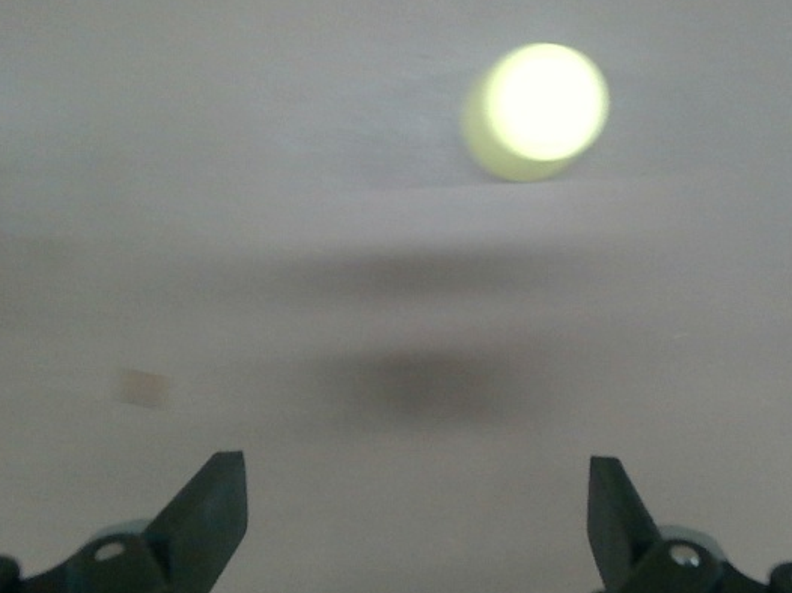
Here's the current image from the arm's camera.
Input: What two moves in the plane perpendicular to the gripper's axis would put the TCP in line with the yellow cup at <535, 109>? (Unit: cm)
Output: right by 4.7, then up by 11.6
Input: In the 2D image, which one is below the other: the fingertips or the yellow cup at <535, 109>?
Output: the fingertips
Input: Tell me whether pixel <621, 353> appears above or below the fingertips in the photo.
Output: above
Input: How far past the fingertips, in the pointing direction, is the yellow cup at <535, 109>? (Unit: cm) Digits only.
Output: 12.9
